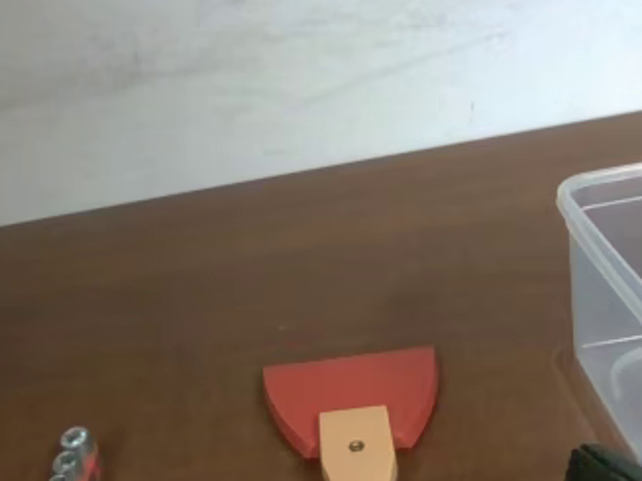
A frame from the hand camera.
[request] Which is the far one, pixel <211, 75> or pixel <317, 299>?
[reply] Pixel <211, 75>.
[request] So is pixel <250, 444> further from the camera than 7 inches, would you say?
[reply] Yep.
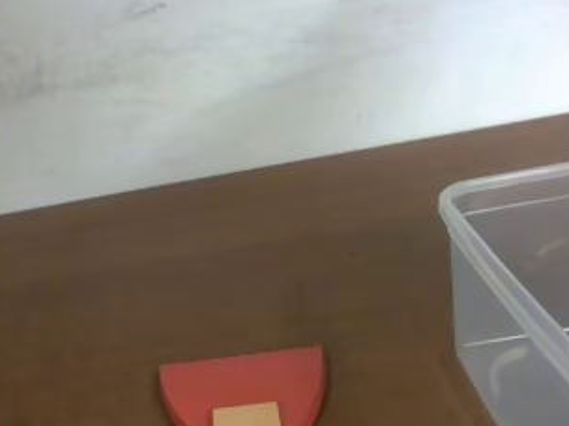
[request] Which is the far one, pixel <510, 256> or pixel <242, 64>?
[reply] Pixel <242, 64>.
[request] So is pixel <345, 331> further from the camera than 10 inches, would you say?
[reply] Yep.
